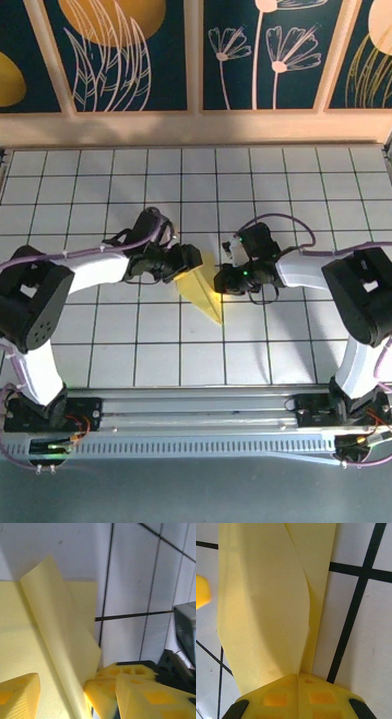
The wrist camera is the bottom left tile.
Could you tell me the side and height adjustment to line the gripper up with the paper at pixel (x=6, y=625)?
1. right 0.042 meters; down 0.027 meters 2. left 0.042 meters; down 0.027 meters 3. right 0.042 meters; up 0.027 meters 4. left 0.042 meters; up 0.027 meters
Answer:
4
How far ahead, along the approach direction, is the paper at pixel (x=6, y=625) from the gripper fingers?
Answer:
0.016 meters
